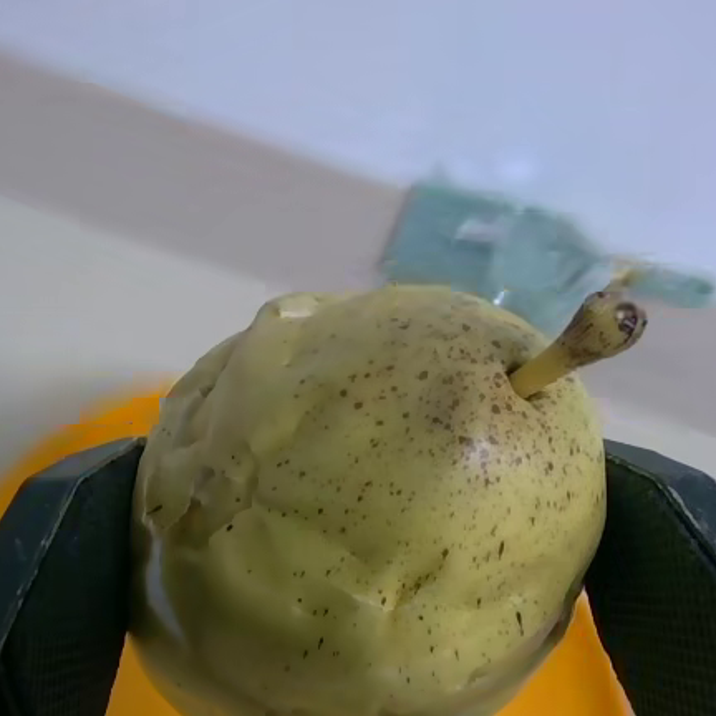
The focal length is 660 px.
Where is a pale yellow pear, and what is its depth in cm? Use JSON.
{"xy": [365, 522], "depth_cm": 6.5}
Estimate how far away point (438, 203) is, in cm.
46.8
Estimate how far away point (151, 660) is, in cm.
8.3
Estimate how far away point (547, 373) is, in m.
0.07
